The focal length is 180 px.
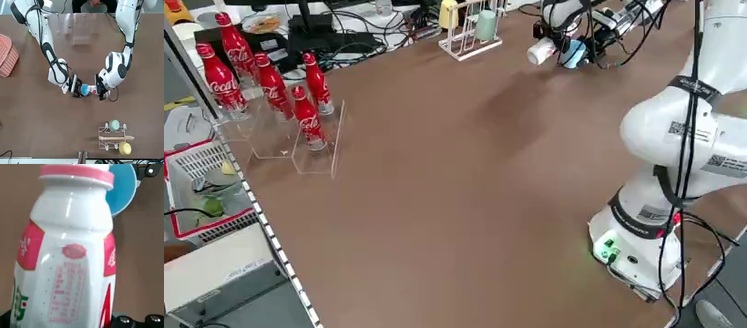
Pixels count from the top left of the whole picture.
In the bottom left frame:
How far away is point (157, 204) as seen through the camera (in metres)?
0.260

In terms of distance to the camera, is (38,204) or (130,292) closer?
(38,204)

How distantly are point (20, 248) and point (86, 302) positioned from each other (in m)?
0.043

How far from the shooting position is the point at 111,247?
0.096 m

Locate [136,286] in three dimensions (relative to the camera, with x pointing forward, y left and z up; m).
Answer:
(0.241, -0.073, -0.054)

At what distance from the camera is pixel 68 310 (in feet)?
0.287

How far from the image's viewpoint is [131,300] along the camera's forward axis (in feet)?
0.781

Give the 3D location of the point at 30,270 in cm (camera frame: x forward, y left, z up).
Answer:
(8.4, 2.5, -1.2)

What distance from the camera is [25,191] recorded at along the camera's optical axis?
0.254 metres

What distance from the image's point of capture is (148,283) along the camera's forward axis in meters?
0.243

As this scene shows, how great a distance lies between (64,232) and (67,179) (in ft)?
0.087

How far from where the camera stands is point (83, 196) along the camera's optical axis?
89 millimetres

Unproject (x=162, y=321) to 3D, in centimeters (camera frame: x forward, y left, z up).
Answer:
(10.1, -4.5, -4.2)

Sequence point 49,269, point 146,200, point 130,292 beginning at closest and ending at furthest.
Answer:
point 49,269, point 130,292, point 146,200

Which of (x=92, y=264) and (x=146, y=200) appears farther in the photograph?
(x=146, y=200)

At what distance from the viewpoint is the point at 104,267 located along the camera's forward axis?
0.092m

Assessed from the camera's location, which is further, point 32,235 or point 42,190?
point 42,190

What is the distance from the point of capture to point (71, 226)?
0.085m

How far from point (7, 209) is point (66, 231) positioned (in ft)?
0.649

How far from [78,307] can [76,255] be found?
0.026 metres

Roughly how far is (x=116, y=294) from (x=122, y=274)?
28mm

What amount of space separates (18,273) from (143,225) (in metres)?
0.209

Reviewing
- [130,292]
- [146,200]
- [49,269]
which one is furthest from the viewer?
[146,200]
